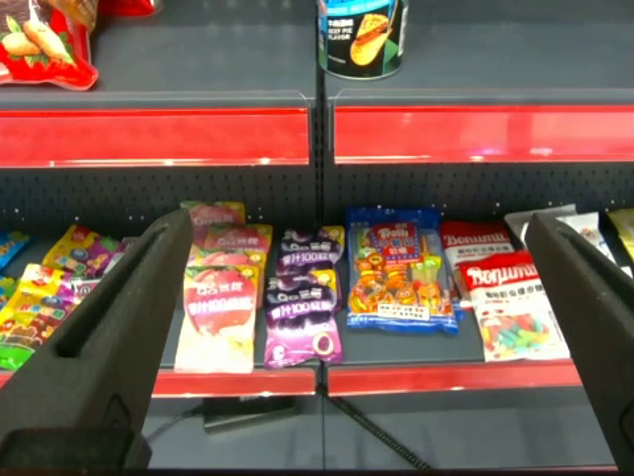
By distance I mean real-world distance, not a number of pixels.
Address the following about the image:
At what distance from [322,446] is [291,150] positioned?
29.53 inches

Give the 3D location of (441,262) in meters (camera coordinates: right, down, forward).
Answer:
(0.202, 0.039, 0.684)

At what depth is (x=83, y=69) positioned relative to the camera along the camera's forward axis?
322 millimetres

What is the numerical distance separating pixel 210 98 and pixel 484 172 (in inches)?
22.17

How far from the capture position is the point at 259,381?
601 millimetres

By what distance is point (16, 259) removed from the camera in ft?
2.51

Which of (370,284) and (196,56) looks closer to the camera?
(196,56)

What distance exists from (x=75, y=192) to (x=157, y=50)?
1.649 ft

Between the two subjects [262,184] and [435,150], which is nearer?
[435,150]

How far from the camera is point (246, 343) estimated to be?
616 millimetres

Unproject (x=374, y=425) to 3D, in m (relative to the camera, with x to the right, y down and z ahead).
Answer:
(0.124, 0.398, 0.905)

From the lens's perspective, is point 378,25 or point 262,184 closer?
point 378,25

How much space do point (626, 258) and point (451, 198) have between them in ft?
1.02

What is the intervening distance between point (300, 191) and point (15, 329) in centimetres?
49.1

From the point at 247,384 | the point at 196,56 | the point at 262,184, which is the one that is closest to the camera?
the point at 196,56

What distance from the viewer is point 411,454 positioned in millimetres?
874

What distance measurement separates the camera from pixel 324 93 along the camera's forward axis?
327mm

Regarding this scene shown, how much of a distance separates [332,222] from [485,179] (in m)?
0.28

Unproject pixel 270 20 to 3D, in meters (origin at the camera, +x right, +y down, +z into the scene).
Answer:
(-0.043, -0.205, 0.410)

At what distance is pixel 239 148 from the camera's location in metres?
0.31

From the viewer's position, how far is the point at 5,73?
0.33m

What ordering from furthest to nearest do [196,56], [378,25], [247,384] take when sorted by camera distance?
[247,384], [196,56], [378,25]

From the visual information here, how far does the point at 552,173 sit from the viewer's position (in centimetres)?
74.2
